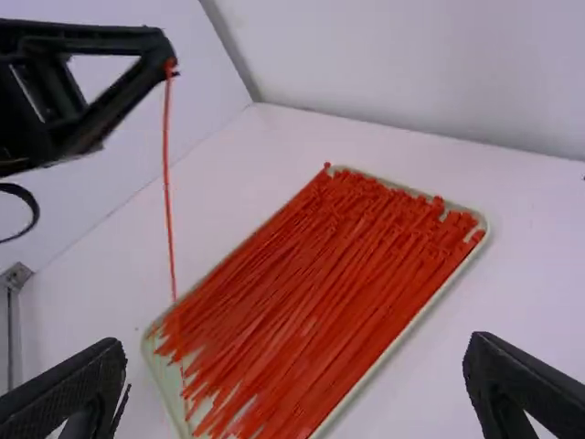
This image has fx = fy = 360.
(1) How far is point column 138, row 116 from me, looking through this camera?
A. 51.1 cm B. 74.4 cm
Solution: B.
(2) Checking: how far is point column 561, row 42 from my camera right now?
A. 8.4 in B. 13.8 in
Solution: B.
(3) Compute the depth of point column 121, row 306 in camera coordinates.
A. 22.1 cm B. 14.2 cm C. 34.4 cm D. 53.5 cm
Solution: D.
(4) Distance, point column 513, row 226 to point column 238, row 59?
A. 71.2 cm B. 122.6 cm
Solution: A.
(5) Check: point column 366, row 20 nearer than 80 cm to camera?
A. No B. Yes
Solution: B.
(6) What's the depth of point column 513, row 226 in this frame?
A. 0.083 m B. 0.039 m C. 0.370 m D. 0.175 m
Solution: C.
